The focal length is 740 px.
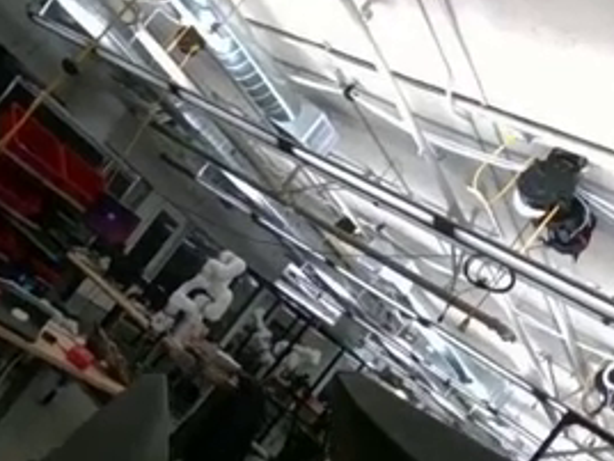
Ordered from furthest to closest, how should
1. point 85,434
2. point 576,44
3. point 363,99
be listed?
point 363,99 → point 576,44 → point 85,434

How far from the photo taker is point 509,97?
410.4cm

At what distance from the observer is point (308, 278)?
557.0cm

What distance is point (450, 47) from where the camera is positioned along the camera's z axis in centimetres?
404.1

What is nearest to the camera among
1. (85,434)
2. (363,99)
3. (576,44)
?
(85,434)

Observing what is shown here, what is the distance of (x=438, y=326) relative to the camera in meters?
5.402

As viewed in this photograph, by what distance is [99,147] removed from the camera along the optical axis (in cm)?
520.8

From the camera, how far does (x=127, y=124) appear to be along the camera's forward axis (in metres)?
5.325

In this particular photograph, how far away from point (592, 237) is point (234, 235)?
2303 mm

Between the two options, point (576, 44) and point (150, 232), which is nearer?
point (576, 44)

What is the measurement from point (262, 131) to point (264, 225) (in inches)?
27.05

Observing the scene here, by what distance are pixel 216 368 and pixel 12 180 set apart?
2.008 m

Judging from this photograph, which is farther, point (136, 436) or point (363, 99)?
point (363, 99)

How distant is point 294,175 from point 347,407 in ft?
18.080

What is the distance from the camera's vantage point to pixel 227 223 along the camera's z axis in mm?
5440

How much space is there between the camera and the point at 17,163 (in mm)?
4880

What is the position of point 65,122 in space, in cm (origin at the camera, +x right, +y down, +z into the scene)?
(-172.0, -77.1, 511.2)

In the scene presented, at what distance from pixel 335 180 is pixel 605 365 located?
2094 millimetres

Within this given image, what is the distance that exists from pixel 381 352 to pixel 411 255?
2.376 feet

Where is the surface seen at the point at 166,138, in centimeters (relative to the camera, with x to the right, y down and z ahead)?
(-105.1, -67.6, 542.9)

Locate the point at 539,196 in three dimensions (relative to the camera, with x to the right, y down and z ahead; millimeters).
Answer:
(1224, -176, 4296)

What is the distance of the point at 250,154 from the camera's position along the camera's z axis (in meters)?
5.599
